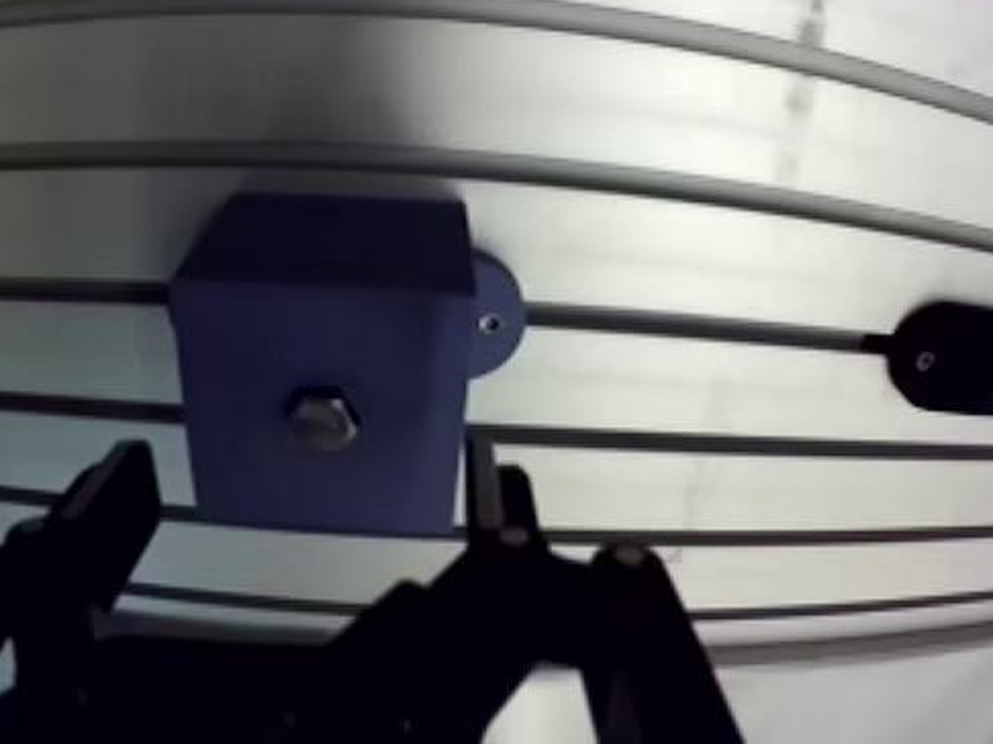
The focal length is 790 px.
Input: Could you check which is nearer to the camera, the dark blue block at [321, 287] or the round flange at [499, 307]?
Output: the dark blue block
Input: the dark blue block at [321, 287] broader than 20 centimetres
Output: no
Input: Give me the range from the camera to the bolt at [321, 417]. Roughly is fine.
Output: 20 centimetres
